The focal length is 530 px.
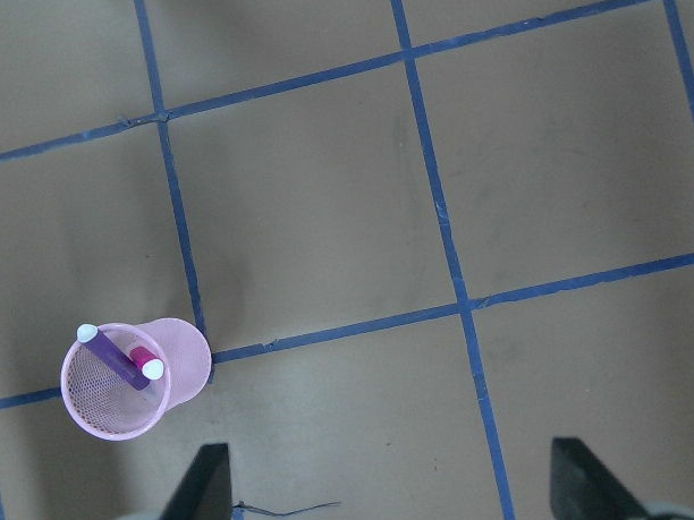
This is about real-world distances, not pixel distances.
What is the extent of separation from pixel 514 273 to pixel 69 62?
1.565ft

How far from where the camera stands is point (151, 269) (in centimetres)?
51.0

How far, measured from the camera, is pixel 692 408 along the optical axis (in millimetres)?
463

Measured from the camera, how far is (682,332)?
1.525ft

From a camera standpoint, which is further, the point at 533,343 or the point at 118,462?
the point at 118,462

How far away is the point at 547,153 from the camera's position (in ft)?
1.57

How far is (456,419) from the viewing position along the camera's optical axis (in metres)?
0.48

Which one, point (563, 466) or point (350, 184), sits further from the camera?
point (350, 184)

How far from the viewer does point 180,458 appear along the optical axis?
19.82 inches

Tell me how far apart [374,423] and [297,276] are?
0.504 ft

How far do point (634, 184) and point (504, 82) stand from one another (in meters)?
0.15

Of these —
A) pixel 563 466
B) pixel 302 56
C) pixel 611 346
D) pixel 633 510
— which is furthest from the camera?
pixel 302 56

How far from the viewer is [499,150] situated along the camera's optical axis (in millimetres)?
483

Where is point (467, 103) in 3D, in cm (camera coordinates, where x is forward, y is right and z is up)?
(48.7, 11.1, 14.4)

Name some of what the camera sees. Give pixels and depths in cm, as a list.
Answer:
- cup (96, 403): 43.7 cm

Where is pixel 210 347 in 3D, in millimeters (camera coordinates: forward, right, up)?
(503, -130, -83)

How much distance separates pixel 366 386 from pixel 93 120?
14.60 inches

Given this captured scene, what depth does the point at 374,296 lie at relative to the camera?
490mm
